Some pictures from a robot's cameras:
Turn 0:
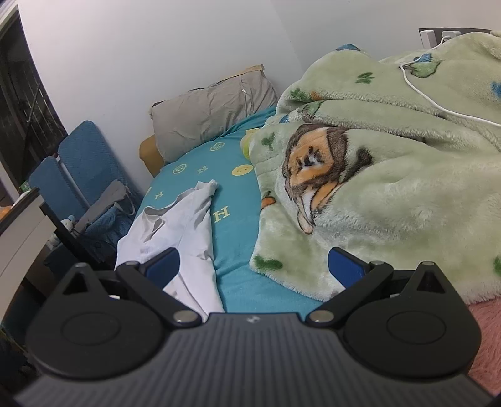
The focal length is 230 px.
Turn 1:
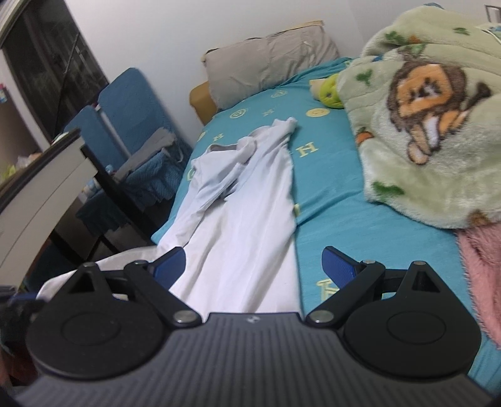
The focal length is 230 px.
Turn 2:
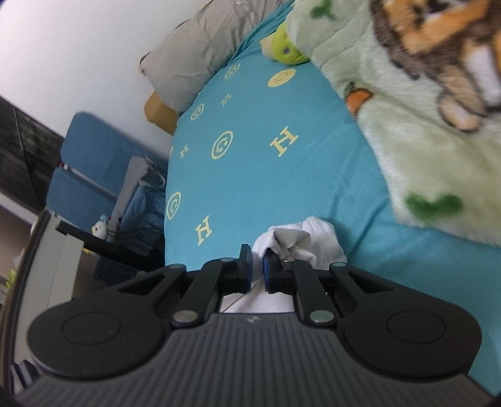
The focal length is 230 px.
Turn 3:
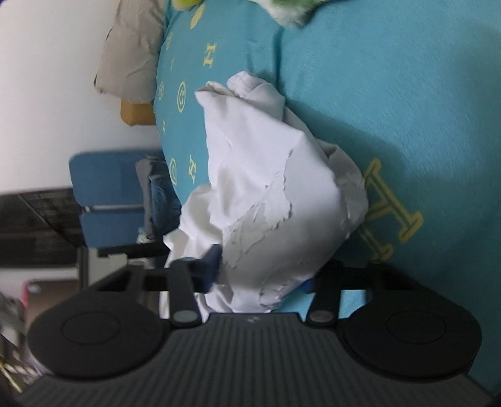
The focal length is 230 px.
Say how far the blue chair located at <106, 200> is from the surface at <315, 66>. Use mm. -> 1490 millimetres.
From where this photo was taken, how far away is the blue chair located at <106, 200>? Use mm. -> 1257 millimetres.
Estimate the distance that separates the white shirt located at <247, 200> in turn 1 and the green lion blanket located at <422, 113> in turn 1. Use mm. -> 328 millimetres.
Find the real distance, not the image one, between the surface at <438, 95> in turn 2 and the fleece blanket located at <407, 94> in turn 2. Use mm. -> 42 millimetres.
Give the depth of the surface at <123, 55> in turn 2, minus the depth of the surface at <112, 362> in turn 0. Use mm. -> 839 millimetres.
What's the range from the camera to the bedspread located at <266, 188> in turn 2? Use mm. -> 329 millimetres.
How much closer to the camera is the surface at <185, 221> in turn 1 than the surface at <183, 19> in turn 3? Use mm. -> 79 millimetres.
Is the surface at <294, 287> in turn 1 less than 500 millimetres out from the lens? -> Yes.
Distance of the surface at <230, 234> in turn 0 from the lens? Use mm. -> 475 millimetres.
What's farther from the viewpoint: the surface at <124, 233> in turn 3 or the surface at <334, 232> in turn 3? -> The surface at <124, 233> in turn 3.
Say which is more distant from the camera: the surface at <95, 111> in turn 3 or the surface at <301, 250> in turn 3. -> The surface at <95, 111> in turn 3.
